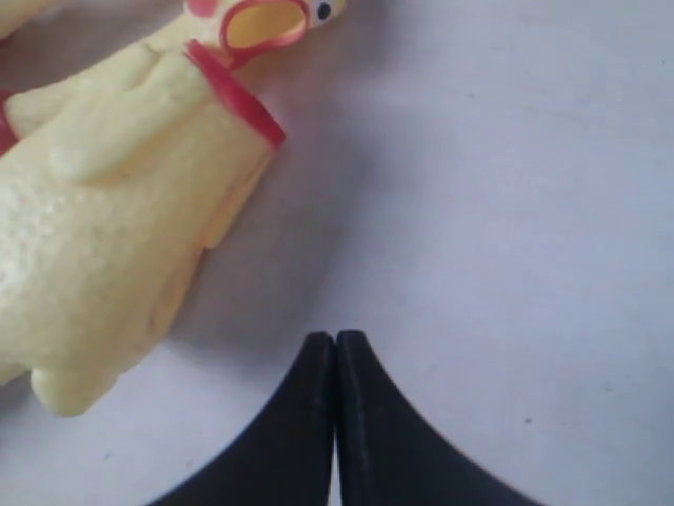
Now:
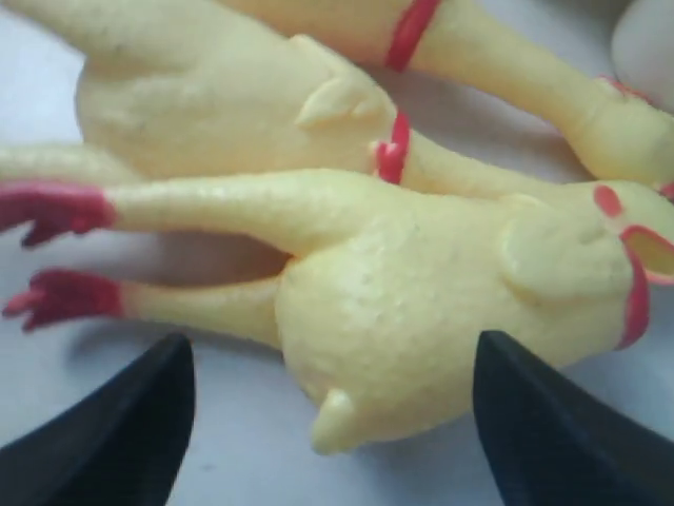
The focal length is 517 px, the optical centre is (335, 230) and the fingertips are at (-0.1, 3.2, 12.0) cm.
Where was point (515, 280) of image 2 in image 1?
[79, 177]
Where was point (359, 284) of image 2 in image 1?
out of view
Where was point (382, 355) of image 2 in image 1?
[16, 326]
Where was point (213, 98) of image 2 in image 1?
out of view
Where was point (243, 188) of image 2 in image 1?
out of view
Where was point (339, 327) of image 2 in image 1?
out of view
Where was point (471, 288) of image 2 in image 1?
[47, 214]
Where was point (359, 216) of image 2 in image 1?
out of view
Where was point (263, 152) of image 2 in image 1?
out of view
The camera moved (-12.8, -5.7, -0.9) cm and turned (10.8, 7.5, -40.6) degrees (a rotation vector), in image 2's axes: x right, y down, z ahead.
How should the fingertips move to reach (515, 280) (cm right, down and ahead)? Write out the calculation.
Match in image 1: (79, 177)
Lens distortion: small
Corrected for the turn = (79, 177) rotated by (-10.8, -7.5, 40.6) degrees = (73, 84)
Parallax in x = 73 - 515 = -442 px
Pixels from centre = 73 - 335 = -262 px
Depth = (focal length * move right - pixels from centre * move ahead) / parallax = (517 * (-12.8) - (-262) * (-0.9)) / (-442) = (-6617.6 - 235.8) / (-442) = -6853.4 / (-442) = 15.5 cm
Right of the camera = (x - centre x) * depth / focal length = (515 - 335) * 15.5 / 517 = 5.4 cm
Down from the camera = (y - centre y) * depth / focal length = (280 - 230) * 15.5 / 517 = 1.5 cm
From the fingertips = (right, down, depth) - fingertips = (5.4, 1.5, 15.5) - (-0.1, 3.2, 12.0) = (5.5, -1.7, 3.5) cm
Between the fingers? no
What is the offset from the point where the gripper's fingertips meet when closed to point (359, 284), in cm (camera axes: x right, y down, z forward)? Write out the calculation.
Match in image 1: out of view, so can't triangulate
Depth ≈ 15.2 cm
Right of the camera = (x - centre x) * depth / focal length = (359 - 335) * 15.2 / 517 = 0.7 cm
Down from the camera = (y - centre y) * depth / focal length = (284 - 230) * 15.2 / 517 = 1.6 cm
From the fingertips = (right, down, depth) - fingertips = (0.7, 1.6, 15.2) - (-0.1, 3.2, 12.0) = (0.8, -1.6, 3.2) cm
Between the fingers? no
